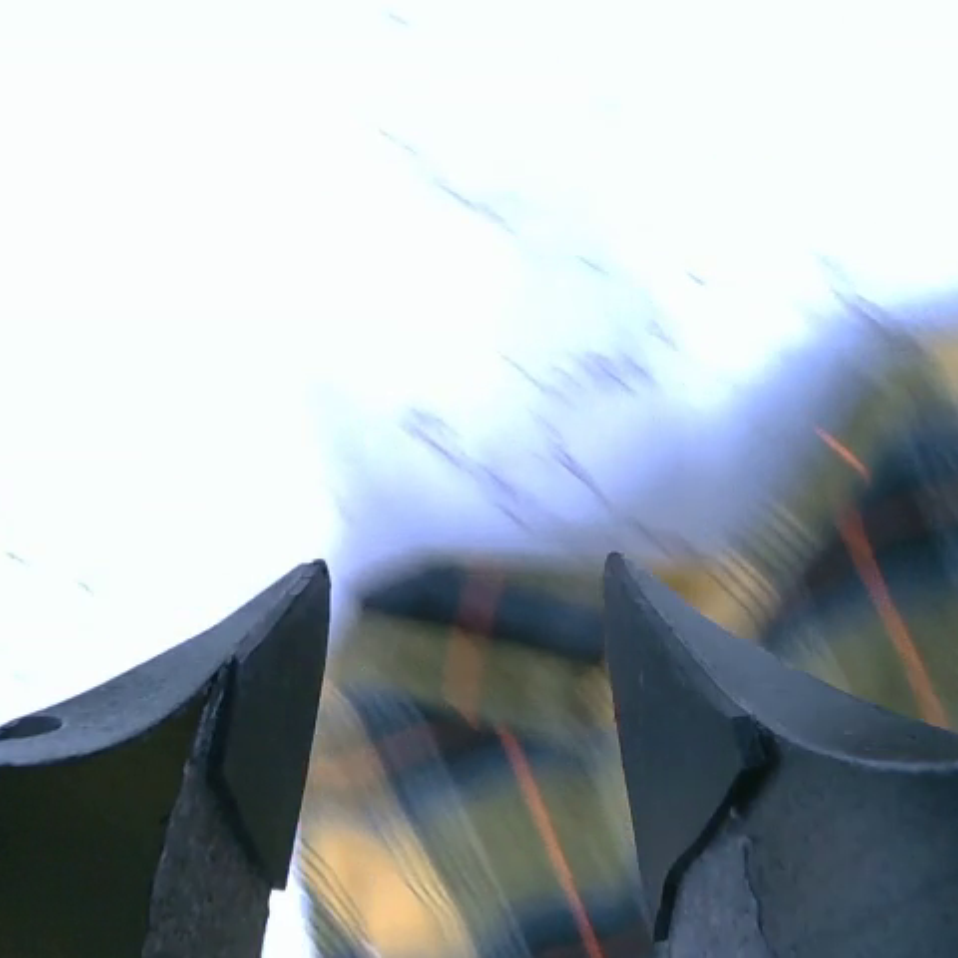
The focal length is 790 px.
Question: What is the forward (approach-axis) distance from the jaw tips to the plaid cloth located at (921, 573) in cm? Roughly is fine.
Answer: 5 cm.

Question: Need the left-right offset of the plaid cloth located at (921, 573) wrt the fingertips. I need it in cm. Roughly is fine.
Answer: Right by 14 cm.

